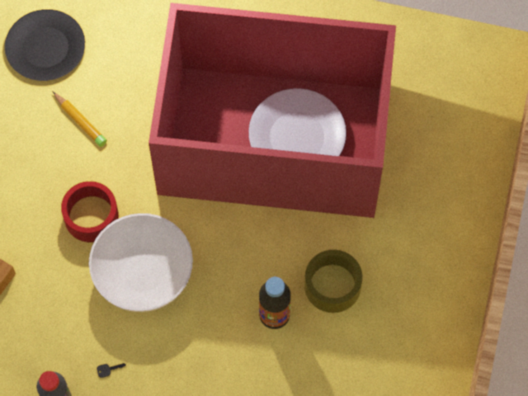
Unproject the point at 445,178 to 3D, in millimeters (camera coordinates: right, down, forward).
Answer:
(316, -34, 2798)

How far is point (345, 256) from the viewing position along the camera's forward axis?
269.2cm

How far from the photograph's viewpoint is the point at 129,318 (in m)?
2.701

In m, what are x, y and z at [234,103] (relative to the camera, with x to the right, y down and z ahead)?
(-0.052, -0.168, 2.850)

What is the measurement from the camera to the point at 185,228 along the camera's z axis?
9.063 feet

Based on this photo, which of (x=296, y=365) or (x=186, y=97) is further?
(x=186, y=97)

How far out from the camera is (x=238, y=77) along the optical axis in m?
2.870

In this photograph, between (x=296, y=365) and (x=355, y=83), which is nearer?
(x=296, y=365)

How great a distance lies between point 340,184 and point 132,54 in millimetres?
496

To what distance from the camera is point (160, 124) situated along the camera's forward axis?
2621 mm

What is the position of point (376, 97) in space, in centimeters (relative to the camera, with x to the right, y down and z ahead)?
(20.1, -17.9, 285.4)

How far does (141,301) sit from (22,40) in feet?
1.800

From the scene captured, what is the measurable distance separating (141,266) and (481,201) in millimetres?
599

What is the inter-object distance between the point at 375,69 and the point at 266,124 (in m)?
0.215

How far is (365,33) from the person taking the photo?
2678mm

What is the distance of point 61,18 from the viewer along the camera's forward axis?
290.6 cm

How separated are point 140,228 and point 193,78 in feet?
1.018

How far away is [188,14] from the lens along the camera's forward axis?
8.817 feet

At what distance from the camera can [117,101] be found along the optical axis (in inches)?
112.43

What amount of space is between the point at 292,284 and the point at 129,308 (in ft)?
0.935

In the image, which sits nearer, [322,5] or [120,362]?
[120,362]
